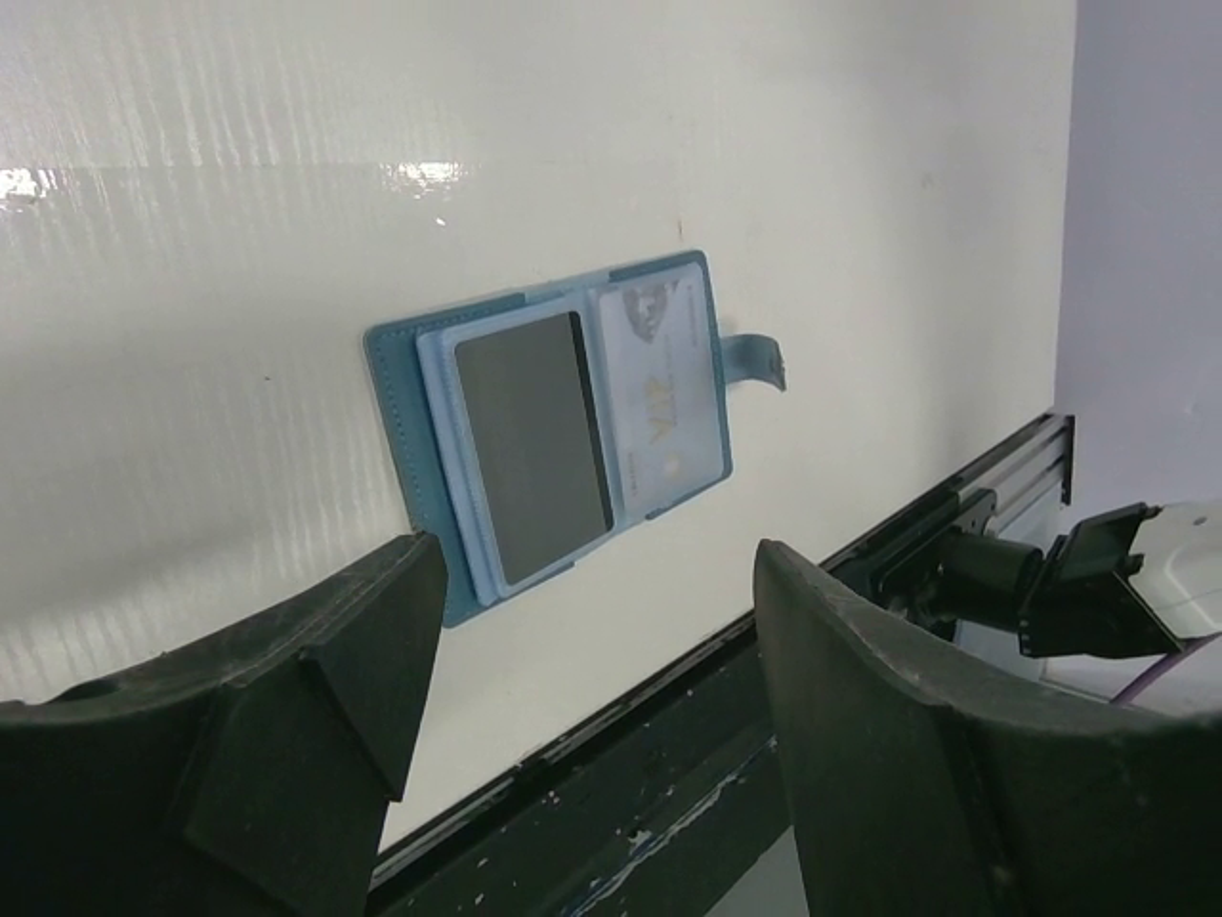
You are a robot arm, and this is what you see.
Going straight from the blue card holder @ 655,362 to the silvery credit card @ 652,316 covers 0.7 in.
